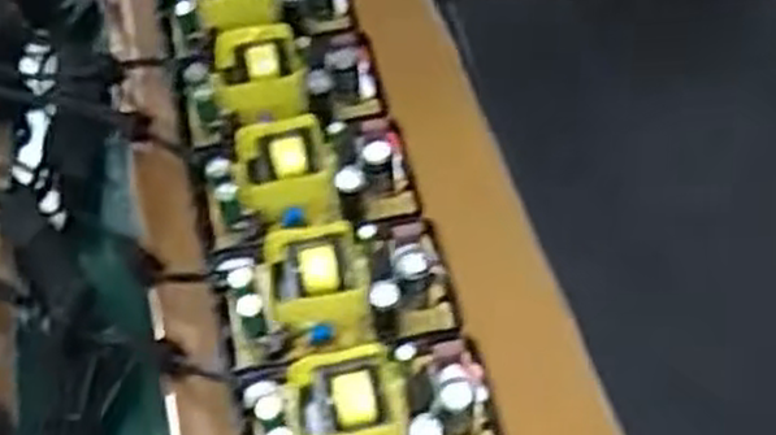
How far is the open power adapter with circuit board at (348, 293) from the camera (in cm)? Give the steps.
Edges: (222, 306), (447, 265)
Physical size ≈ 6.7 cm
Size in pixels = √((447 - 222)² + (306 - 265)²) = 229 px
Focal length ≈ 970 px
Depth = focal length × physical size / size in pixels = 970 × 6.7 / 229 = 28.4 cm
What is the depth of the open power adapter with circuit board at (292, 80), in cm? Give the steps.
Edges: (178, 79), (376, 68)
Physical size ≈ 6.7 cm
Size in pixels = √((376 - 178)² + (79 - 68)²) = 198 px
Depth = focal length × physical size / size in pixels = 970 × 6.7 / 198 = 32.8 cm
